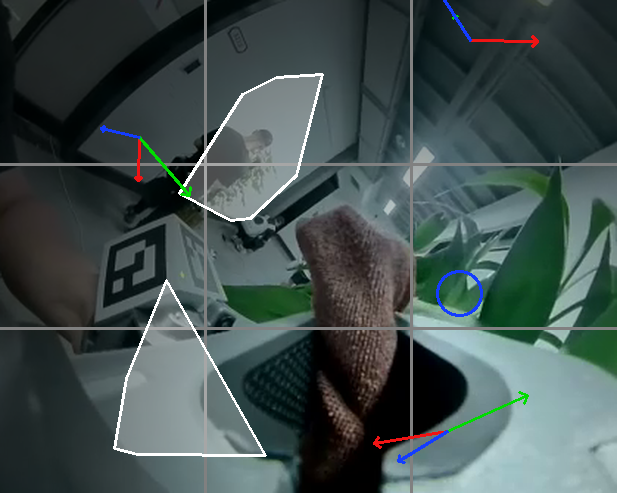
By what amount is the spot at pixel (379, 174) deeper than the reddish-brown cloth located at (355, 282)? 4.13 metres
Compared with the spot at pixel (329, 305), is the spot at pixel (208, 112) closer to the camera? Nope
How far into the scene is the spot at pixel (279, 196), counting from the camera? 4.74 metres
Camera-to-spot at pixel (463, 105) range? 1.52 metres
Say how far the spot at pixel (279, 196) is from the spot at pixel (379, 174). 2.20 metres
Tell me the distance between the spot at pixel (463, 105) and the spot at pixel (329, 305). 2.48 metres
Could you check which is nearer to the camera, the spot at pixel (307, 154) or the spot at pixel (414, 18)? The spot at pixel (414, 18)
